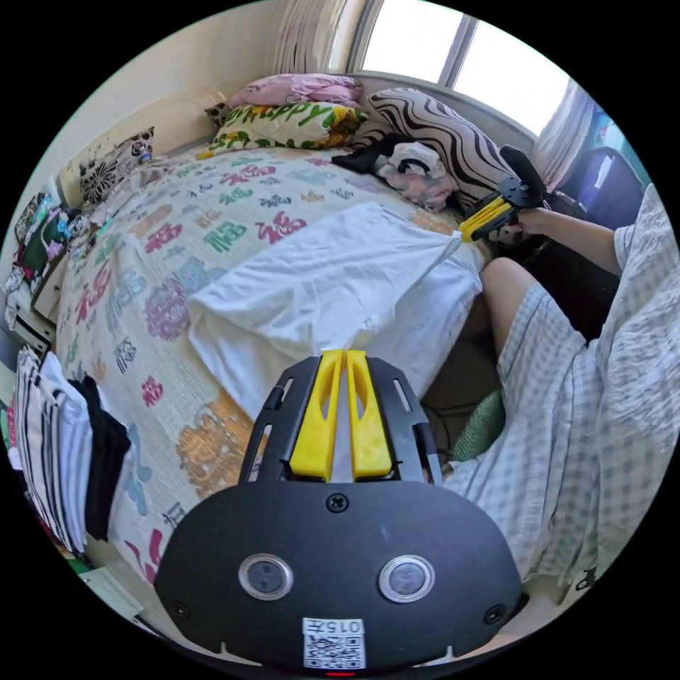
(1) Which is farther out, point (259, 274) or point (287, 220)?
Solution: point (287, 220)
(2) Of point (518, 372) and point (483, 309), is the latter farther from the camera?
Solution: Yes
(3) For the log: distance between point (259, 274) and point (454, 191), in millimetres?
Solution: 751
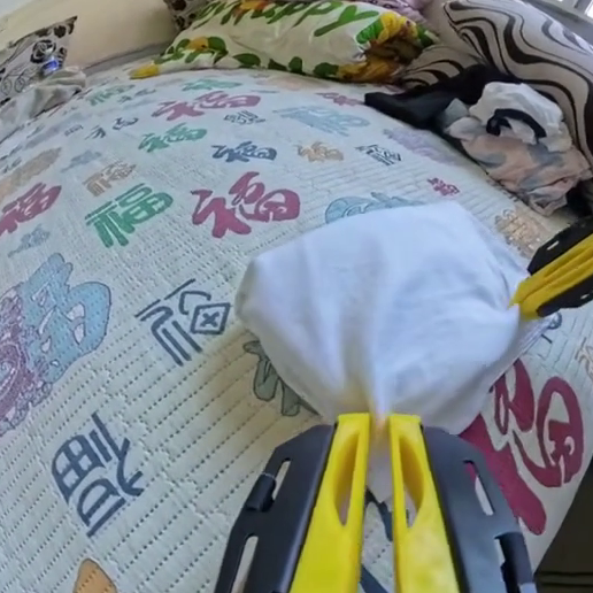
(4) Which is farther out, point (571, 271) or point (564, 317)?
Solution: point (564, 317)
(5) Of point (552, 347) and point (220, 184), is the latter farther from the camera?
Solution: Yes
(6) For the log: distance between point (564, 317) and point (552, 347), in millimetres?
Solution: 70
